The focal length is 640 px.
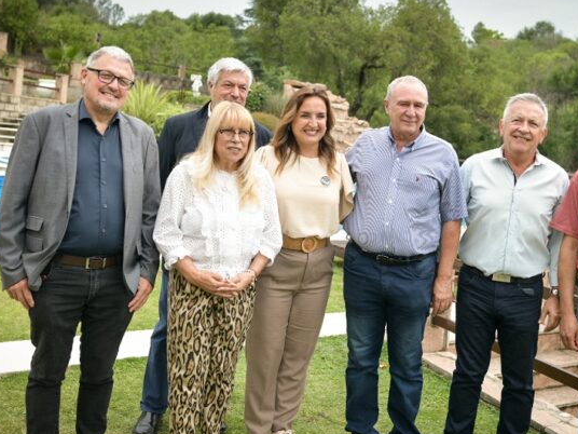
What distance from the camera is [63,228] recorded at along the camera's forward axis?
8.63 feet

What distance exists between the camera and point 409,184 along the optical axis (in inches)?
124

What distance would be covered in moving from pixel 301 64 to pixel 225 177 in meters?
23.4

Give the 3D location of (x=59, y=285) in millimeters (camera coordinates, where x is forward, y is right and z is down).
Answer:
(2671, -944, 283)

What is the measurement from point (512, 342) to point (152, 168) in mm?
1934

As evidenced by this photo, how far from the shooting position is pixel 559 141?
24.9 m

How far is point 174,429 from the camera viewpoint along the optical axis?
9.61ft

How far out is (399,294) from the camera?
3111 millimetres

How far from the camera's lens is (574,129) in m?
24.3

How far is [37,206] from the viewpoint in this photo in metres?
2.64

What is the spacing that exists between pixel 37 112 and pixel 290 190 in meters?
1.17

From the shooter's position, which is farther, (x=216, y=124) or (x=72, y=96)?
(x=72, y=96)

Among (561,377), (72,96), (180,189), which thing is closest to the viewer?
(180,189)

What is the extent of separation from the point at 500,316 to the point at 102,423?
1955mm

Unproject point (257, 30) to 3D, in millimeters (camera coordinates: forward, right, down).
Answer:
(39622, -1936, -11452)

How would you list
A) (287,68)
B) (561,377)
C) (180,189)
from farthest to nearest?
(287,68), (561,377), (180,189)

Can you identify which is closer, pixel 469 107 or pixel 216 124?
pixel 216 124

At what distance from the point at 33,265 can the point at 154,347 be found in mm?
997

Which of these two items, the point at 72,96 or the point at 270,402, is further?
the point at 72,96

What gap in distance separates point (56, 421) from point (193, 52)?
117ft

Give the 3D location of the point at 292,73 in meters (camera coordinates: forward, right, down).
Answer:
(30.23, 0.19, -6.74)

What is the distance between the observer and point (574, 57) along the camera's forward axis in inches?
1005

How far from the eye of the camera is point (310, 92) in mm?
3161
